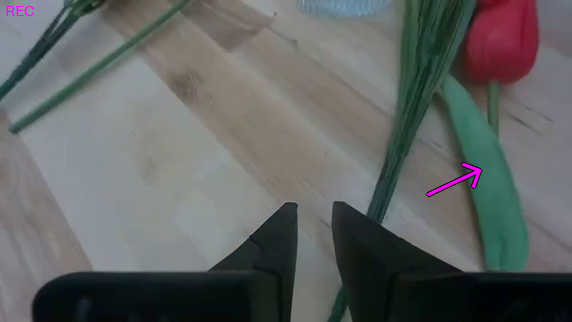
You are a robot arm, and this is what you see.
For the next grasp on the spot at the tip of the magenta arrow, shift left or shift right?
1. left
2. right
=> 2
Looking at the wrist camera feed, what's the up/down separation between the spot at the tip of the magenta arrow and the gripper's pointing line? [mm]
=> up: 6 millimeters
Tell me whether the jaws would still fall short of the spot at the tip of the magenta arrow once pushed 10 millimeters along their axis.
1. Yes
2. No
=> 1
